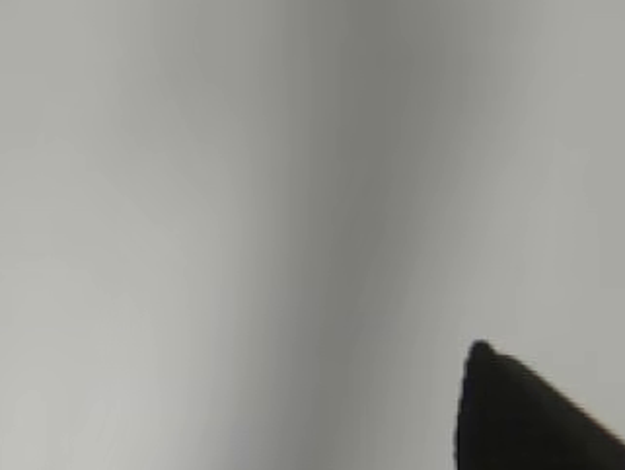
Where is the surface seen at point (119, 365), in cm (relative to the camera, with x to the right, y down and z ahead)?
(-7.4, 5.0, 36.3)

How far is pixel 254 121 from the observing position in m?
0.368

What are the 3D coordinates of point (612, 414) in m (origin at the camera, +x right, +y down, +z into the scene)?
(0.115, 0.069, 0.388)

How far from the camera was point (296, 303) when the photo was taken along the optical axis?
371 millimetres

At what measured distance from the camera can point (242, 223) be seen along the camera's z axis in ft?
1.208

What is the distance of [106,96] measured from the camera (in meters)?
0.361

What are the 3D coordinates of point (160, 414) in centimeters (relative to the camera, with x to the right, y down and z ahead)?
(-5.9, 6.9, 36.6)

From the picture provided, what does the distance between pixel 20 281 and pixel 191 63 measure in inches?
4.21

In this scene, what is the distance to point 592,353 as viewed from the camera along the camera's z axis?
386 millimetres

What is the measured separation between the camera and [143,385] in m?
0.365

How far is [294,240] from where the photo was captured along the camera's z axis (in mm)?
371

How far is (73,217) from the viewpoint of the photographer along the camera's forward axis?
1.181 feet

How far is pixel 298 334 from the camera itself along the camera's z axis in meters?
0.372

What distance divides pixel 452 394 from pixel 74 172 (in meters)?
0.170

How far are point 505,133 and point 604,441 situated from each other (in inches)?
11.40

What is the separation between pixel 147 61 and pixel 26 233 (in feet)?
0.265

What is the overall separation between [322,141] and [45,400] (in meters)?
0.146

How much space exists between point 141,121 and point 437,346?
144 mm
